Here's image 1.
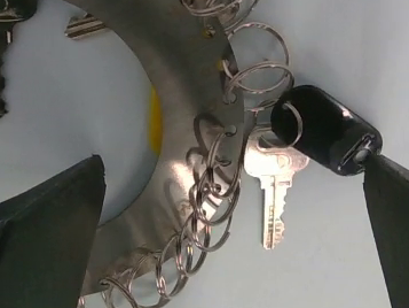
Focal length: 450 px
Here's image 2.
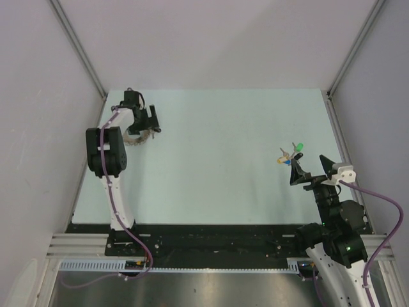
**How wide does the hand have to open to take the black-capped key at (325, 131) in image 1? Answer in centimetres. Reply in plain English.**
2.1 cm, roughly.

